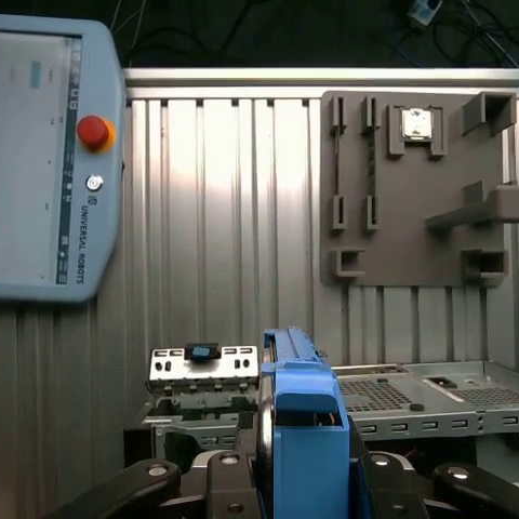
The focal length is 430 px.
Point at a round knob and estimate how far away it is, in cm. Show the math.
Pixel: (92, 129)
Edge pixels: (93, 116), (93, 150)
Apparent size = 150 − 116 = 34 px
Physical size ≈ 3.3 cm
Depth = focal length × physical size ÷ apparent size = 430 × 3.3 ÷ 34 = 41.7 cm
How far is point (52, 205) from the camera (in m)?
0.440
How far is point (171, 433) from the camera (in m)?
0.303
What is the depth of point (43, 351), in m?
0.464
